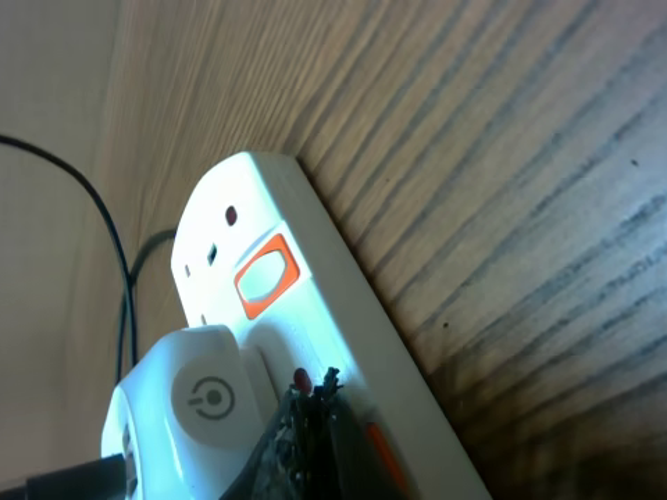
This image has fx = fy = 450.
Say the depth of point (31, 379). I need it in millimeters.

708 mm.

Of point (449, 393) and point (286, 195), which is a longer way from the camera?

That's point (286, 195).

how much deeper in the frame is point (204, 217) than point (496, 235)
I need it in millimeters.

by 53 mm

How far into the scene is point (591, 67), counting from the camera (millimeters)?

It's roughly 79 mm from the lens.

